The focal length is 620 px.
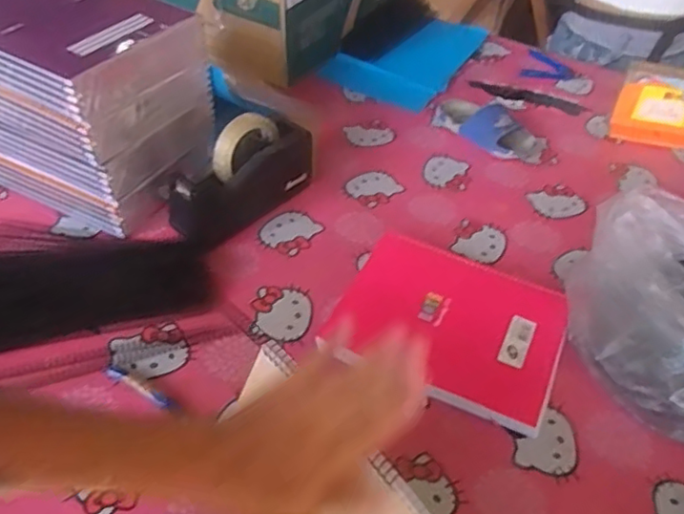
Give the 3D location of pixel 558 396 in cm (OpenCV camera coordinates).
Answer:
(23.8, 15.3, 67.3)

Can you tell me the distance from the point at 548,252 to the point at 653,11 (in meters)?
0.725

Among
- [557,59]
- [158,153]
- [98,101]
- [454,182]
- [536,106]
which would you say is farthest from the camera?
[557,59]

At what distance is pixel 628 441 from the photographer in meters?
0.635

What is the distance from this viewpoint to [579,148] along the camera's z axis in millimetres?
1045

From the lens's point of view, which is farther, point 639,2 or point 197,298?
point 639,2

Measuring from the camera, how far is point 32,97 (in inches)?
28.25

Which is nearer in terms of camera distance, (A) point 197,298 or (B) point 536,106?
(A) point 197,298

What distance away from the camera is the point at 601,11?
127.1 cm

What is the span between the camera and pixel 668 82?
1.020 meters

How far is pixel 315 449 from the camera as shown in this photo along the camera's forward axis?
0.392 m

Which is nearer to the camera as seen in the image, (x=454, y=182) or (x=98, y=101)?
(x=98, y=101)

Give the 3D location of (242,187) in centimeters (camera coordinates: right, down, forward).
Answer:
(-13.0, -9.1, 81.4)

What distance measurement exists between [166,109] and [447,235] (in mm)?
413

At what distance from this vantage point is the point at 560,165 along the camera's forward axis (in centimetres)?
99.8

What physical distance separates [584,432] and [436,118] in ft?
1.950

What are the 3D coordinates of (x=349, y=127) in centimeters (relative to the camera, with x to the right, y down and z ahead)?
(1.3, -21.6, 103.2)

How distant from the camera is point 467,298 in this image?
744 mm

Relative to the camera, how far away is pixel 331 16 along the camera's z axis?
1150mm

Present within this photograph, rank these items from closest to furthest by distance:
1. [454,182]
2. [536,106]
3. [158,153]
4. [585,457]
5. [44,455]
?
1. [44,455]
2. [585,457]
3. [158,153]
4. [454,182]
5. [536,106]

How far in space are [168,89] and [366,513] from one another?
0.605m

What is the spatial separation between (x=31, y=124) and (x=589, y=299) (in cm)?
69.4

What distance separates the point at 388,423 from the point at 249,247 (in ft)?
1.545
